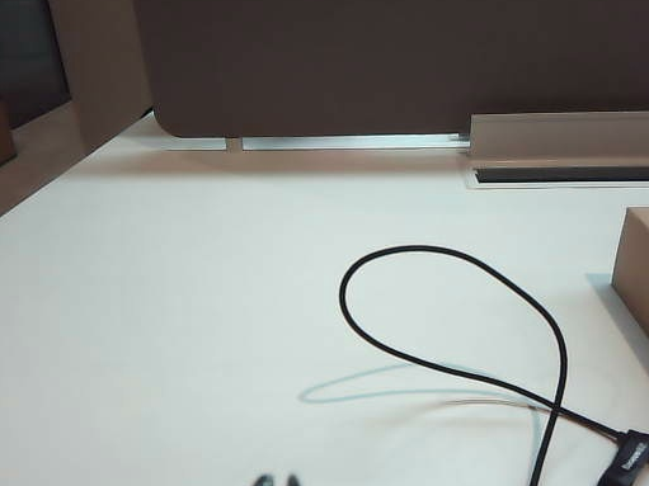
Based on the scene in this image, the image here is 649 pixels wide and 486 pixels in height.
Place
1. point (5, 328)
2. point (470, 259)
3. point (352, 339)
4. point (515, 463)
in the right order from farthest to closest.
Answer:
1. point (470, 259)
2. point (5, 328)
3. point (352, 339)
4. point (515, 463)

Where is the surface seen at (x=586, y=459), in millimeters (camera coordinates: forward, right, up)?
(295, 136, -113)

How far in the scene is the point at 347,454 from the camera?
30.6 centimetres

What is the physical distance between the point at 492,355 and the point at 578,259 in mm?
167

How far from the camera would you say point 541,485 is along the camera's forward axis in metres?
0.282

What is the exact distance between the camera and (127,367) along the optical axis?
15.19 inches

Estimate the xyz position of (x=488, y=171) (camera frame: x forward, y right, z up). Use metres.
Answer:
(0.695, 0.197, 0.085)

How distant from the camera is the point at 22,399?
1.189 ft

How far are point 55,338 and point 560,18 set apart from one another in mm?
638

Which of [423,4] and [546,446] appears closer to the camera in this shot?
[546,446]

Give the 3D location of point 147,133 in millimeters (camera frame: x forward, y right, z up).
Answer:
(925, -278, 172)

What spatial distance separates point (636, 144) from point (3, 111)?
3.529 meters

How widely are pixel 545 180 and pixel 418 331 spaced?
1.134 ft

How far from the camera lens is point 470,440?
31.0 cm

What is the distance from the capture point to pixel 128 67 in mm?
2937

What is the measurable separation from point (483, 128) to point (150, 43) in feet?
1.447

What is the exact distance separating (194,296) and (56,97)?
4010mm

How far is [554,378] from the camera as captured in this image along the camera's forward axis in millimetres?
353

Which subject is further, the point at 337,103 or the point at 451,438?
the point at 337,103

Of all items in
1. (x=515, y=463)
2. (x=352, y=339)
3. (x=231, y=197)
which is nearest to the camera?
(x=515, y=463)

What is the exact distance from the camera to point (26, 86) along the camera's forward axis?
12.116 feet

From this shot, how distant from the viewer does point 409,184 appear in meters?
0.671

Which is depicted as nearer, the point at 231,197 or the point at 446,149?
the point at 231,197
